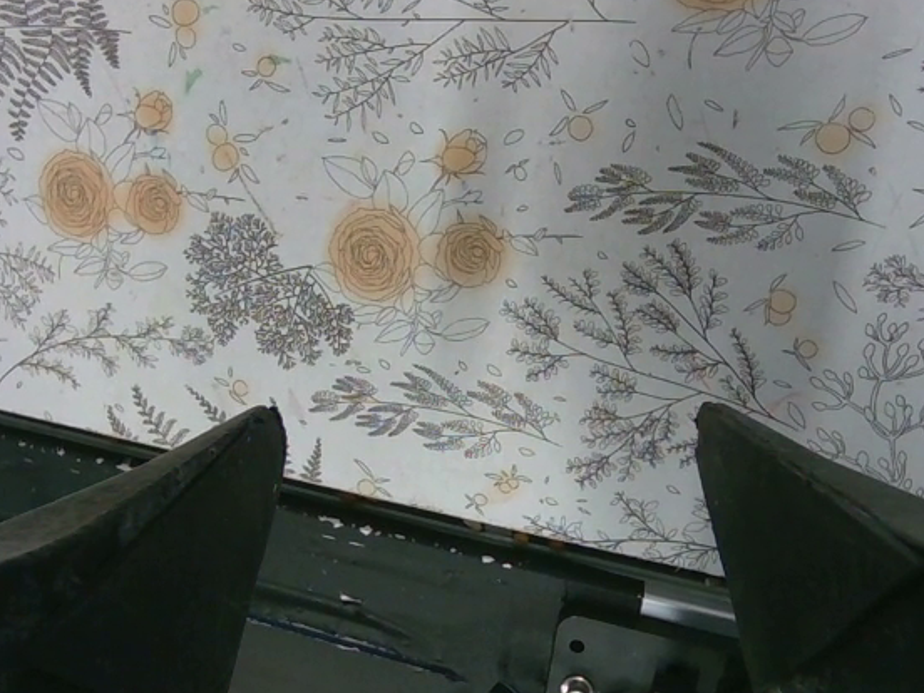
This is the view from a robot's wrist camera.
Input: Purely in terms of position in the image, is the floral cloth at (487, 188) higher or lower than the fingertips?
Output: In the image, the floral cloth at (487, 188) appears higher than the fingertips.
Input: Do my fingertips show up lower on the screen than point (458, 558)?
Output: No.
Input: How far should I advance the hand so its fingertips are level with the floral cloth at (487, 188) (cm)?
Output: Estimated 14.4 cm.
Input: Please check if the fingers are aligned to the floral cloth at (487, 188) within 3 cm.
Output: no
